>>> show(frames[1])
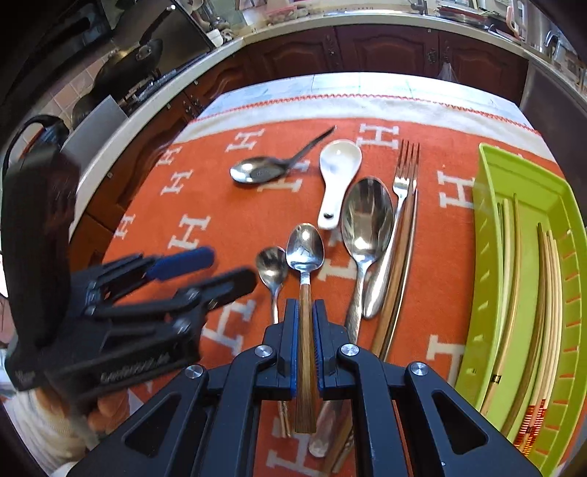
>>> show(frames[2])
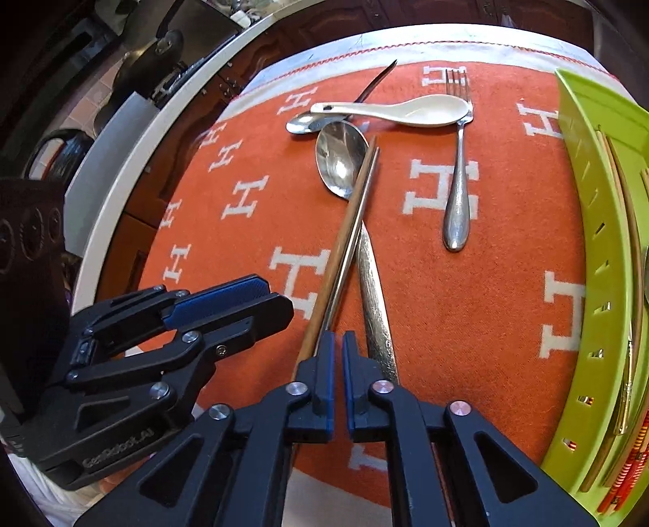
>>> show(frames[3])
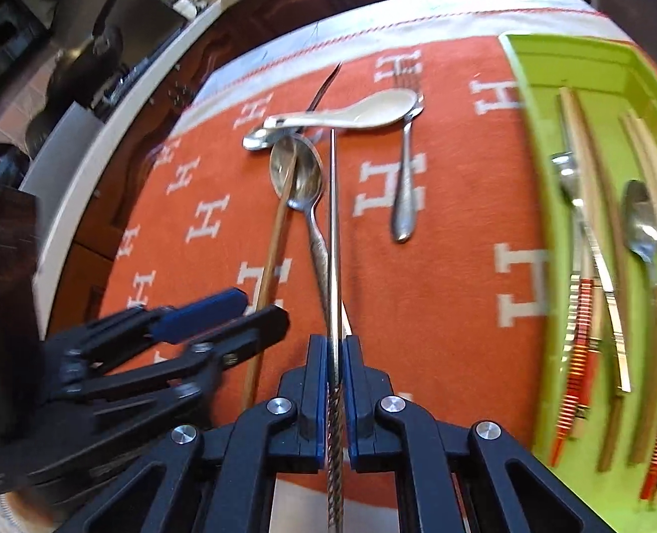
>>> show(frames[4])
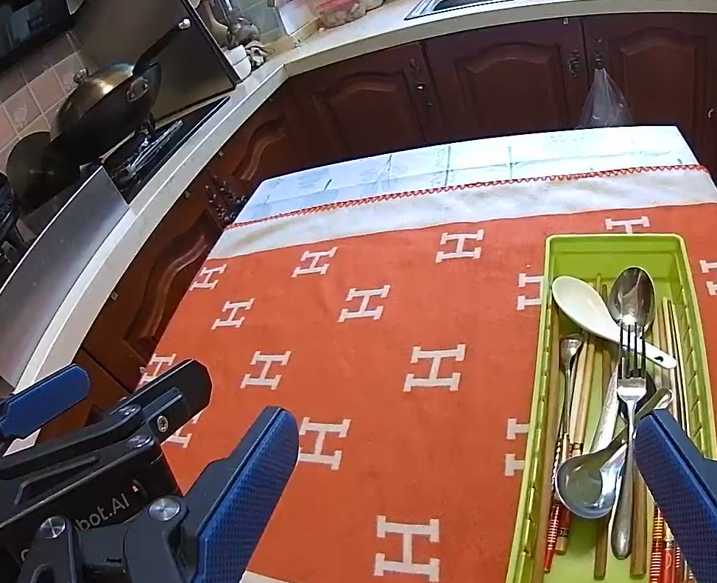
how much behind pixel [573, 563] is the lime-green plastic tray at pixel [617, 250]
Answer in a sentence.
Along the optical axis, the lime-green plastic tray at pixel [617, 250] is offset behind pixel [573, 563] by 11.8 cm.
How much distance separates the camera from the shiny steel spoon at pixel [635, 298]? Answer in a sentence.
The shiny steel spoon at pixel [635, 298] is at a depth of 30.5 cm.
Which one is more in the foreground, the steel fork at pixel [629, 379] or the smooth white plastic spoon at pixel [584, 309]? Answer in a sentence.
When the steel fork at pixel [629, 379] and the smooth white plastic spoon at pixel [584, 309] are compared by distance to the camera, the closer is the steel fork.
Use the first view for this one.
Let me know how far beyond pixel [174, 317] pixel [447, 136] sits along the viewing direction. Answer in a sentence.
Seen from the camera, pixel [447, 136] lies further off than pixel [174, 317] by about 10.8 cm.
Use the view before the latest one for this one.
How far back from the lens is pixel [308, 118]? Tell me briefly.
The camera sees pixel [308, 118] at a depth of 23.0 cm.
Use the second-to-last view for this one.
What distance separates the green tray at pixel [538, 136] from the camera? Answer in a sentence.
In camera coordinates, the green tray at pixel [538, 136] has a depth of 10.9 cm.
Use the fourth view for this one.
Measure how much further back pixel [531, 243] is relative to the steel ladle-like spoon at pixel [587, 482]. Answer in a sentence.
The offset in depth of pixel [531, 243] relative to the steel ladle-like spoon at pixel [587, 482] is 19.8 cm.
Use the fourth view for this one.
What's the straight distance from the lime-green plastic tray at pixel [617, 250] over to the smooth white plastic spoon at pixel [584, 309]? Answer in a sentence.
The direct distance between the lime-green plastic tray at pixel [617, 250] and the smooth white plastic spoon at pixel [584, 309] works out to 6.7 cm.
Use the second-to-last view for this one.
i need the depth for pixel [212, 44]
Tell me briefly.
The depth of pixel [212, 44] is 64.3 cm.
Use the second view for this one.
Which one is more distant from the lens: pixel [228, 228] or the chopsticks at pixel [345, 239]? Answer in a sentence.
Of pixel [228, 228] and the chopsticks at pixel [345, 239], the one farther from the camera is pixel [228, 228].
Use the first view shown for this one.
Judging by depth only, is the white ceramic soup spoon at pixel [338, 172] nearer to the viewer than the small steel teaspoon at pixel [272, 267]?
No.
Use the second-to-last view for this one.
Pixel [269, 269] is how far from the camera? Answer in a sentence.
From where the picture was taken, pixel [269, 269] is about 20.7 cm away.
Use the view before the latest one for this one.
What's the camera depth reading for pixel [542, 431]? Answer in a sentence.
Relative to the camera, pixel [542, 431] sits at a depth of 9.1 cm.
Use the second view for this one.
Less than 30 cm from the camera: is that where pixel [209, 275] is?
Yes.
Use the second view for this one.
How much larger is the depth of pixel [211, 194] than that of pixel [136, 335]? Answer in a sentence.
The front-to-back separation from pixel [136, 335] back to pixel [211, 194] is 15.6 cm.
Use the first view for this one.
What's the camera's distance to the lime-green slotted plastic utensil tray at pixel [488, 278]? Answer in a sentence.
The distance between the lens and the lime-green slotted plastic utensil tray at pixel [488, 278] is 10.3 cm.
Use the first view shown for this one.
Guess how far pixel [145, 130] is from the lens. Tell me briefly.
Measured from the camera, pixel [145, 130] is 37.0 cm away.
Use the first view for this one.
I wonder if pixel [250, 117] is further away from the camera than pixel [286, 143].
Yes.
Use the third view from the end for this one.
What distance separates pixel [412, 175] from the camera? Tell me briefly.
From the lens, pixel [412, 175] is about 14.8 cm away.
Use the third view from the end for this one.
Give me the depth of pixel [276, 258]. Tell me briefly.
In camera coordinates, pixel [276, 258] has a depth of 17.5 cm.
